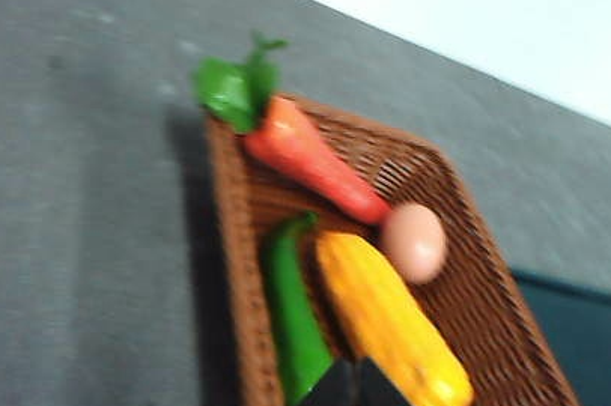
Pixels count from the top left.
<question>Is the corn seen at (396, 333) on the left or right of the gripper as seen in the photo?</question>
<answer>right</answer>
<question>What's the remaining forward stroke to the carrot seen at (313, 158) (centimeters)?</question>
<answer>31.1</answer>
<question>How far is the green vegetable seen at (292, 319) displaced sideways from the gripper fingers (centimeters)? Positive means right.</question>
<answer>-3.2</answer>
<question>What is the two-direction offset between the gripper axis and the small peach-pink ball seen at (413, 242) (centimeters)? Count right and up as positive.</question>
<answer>[3.7, -10.2]</answer>
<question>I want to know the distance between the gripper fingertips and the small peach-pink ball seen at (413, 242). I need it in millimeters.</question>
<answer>322</answer>
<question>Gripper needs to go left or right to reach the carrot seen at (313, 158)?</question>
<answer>left</answer>
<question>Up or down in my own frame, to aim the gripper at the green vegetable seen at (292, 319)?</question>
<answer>down</answer>
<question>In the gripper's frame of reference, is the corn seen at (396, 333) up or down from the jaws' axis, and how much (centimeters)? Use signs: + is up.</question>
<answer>-11.4</answer>
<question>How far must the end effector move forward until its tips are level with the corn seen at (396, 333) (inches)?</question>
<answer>8.2</answer>
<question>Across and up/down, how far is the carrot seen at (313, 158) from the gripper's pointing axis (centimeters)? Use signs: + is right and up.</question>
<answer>[-2.7, -4.8]</answer>
